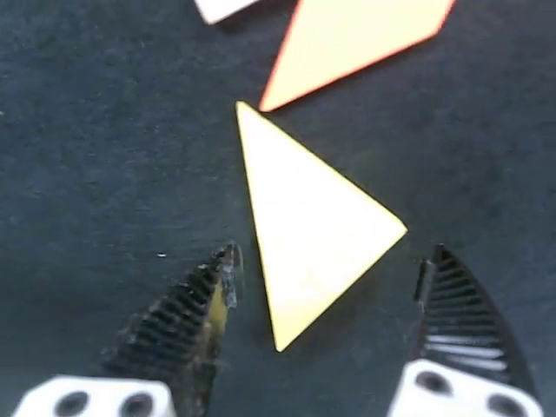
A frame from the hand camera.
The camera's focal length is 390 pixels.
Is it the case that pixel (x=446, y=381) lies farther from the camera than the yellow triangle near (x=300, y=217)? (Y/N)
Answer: N
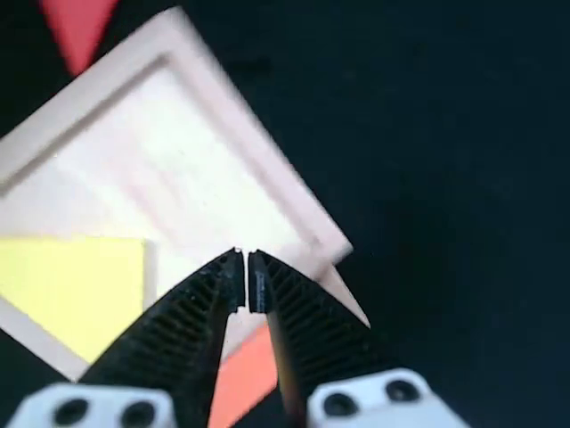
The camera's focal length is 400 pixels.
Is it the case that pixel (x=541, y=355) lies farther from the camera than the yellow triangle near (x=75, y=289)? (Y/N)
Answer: Y
